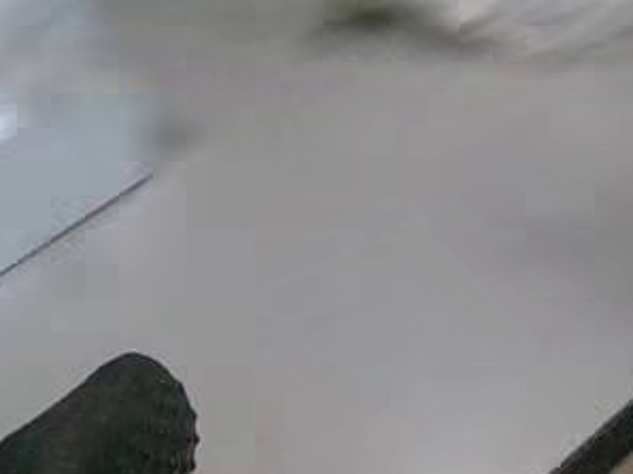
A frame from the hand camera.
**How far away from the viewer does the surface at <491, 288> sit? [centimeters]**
I'd estimate 23.3 cm.

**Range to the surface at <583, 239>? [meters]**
Close to 0.250 m.

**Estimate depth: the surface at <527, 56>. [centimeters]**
It's roughly 37.0 cm from the lens.

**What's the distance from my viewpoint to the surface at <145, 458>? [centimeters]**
8.5 cm.

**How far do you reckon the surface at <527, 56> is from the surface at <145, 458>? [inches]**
~12.6 in

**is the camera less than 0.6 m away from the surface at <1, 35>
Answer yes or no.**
yes

